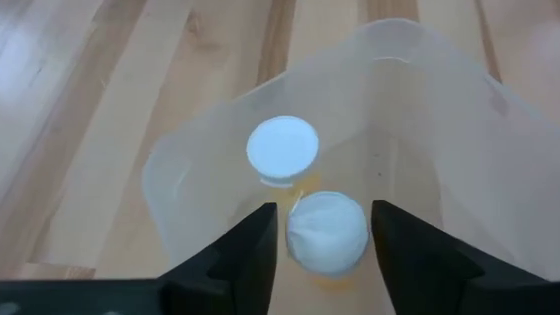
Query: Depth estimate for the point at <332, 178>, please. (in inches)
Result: 6.9 inches
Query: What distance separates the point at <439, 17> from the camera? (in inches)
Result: 8.7 inches
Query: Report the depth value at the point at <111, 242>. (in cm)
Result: 17.9 centimetres
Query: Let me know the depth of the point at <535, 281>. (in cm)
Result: 5.3 centimetres
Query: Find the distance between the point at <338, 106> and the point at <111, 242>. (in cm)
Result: 15.1 centimetres
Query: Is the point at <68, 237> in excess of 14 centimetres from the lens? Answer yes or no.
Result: Yes
